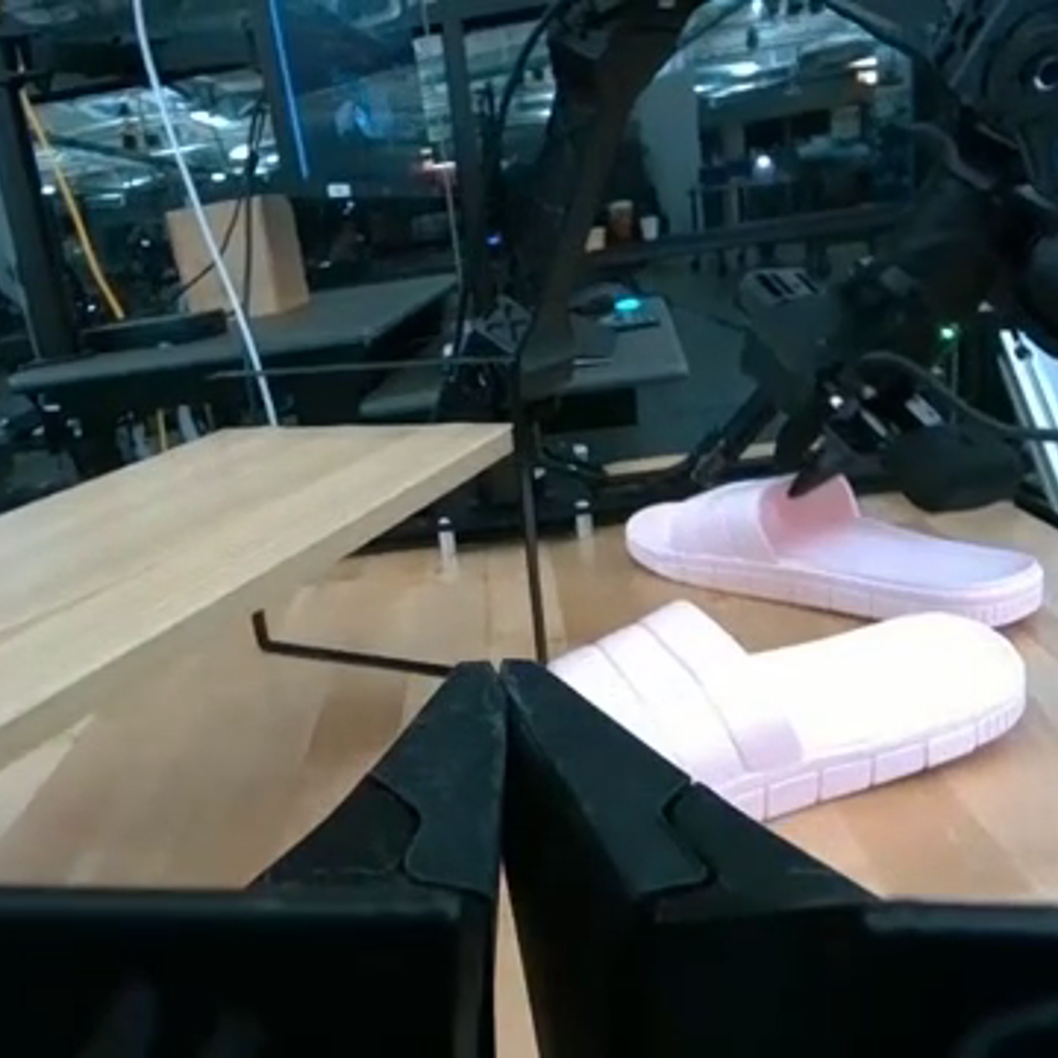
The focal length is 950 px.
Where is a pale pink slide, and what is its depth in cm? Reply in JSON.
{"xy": [745, 542], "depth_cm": 58.2}
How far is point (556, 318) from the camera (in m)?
0.677
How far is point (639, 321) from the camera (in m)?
1.226
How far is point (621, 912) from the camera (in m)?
0.061
